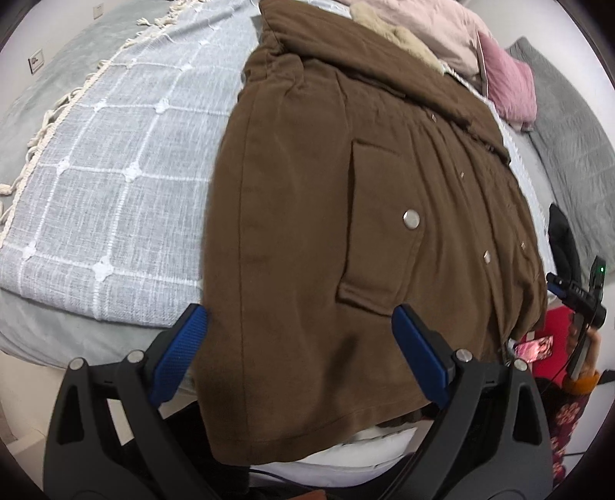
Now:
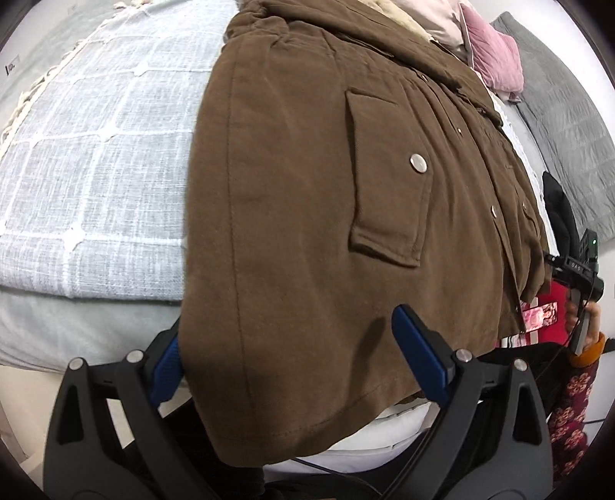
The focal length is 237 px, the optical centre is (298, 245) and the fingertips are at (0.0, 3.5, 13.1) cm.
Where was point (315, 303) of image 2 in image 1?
[302, 345]
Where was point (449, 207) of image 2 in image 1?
[437, 258]
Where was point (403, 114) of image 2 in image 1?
[404, 165]
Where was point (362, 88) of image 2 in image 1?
[368, 138]
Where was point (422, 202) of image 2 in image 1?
[409, 257]
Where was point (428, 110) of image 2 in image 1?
[431, 156]
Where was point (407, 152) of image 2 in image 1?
[401, 208]
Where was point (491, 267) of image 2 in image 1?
[474, 312]
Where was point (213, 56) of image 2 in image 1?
[230, 97]
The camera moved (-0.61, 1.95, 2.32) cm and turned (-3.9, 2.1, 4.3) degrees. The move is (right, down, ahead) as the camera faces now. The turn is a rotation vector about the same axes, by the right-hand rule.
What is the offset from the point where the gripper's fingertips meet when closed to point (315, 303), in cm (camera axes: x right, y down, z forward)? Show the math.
Match in image 1: (302, 345)
Lens distortion: too large to triangulate
Depth by eye: about 9.8 cm
Right of the camera = (x - centre x) * depth / focal length = (315 - 298) * 9.8 / 237 = 0.7 cm
Down from the camera = (y - centre y) * depth / focal length = (303 - 245) * 9.8 / 237 = 2.4 cm
Offset = (right, down, depth) - fingertips = (0.7, 2.4, 9.8) - (0.0, 3.5, 13.1) = (0.7, -1.1, -3.3) cm
Between the fingers? no
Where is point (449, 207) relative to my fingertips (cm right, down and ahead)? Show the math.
Match in image 1: (437, 258)
Lens distortion: too large to triangulate
Depth by eye: about 15.1 cm
Right of the camera: about 11.4 cm
Down from the camera: about -2.8 cm
Offset = (right, down, depth) - fingertips = (11.4, -2.8, 15.1) - (0.0, 3.5, 13.1) = (11.4, -6.3, 2.0) cm
Between the fingers? no
